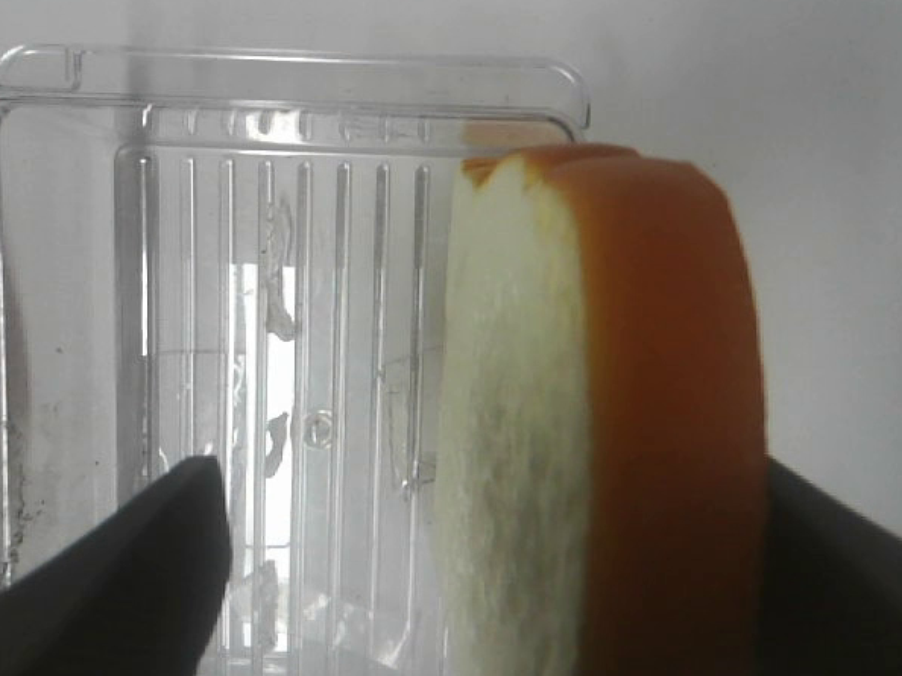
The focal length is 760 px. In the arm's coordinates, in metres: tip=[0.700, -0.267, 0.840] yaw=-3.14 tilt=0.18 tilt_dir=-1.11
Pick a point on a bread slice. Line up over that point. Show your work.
Bread slice: at (602, 482)
Where the gripper would land: (454, 459)
Offset right in the picture ≈ 0.017 m
Offset up in the picture ≈ 0.022 m (measured parallel to the ground, though from here the point appears below the landing spot)
Picture right, in the arm's axes = (cos(yaw), sin(yaw)) = (cos(-3.14), sin(-3.14)) = (-1.000, -0.002)
Picture up, in the arm's axes = (-sin(yaw), cos(yaw)) = (0.002, -1.000)
Move = offset right × picture right + offset up × picture up = 0.017 × (-1.000, -0.002) + 0.022 × (0.002, -1.000) = (-0.017, -0.022) m
Goal = tip + move = (0.700, -0.267) + (-0.017, -0.022) = (0.683, -0.289) m
Distance to move = √((-0.017)² + (-0.022)²) = 0.028 m
Already lined up (within 0.02 m)? 0.028 ≥ 0.02, so no
